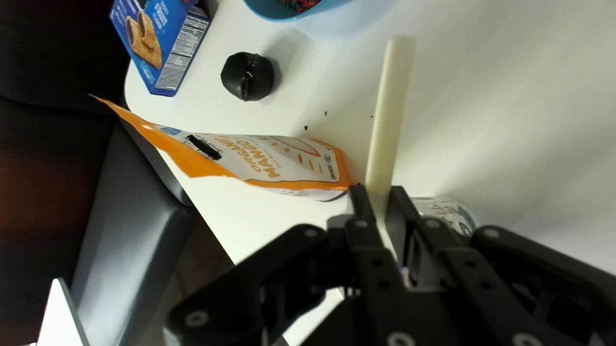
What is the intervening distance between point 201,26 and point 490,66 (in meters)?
0.385

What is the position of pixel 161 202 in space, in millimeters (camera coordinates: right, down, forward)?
(-472, 89, 1121)

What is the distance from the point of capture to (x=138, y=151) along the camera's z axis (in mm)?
1210

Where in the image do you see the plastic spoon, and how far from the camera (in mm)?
[390,106], 147 mm

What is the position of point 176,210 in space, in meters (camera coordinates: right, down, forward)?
(-0.422, 0.112, 1.110)

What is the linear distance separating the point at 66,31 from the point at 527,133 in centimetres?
125.5

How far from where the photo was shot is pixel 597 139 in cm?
24.3

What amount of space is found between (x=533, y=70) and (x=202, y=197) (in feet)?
1.509

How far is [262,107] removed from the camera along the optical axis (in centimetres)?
45.1

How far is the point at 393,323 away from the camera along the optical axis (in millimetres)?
74

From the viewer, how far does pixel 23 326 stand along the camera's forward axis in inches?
66.05

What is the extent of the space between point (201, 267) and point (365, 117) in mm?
1468

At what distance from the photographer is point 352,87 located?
363mm

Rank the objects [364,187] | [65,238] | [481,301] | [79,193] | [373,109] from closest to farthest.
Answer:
1. [481,301]
2. [364,187]
3. [373,109]
4. [79,193]
5. [65,238]

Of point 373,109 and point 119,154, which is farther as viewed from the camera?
point 119,154

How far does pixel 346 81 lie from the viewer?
0.367 meters

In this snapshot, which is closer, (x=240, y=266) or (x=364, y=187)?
(x=240, y=266)

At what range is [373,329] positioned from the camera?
0.072 meters
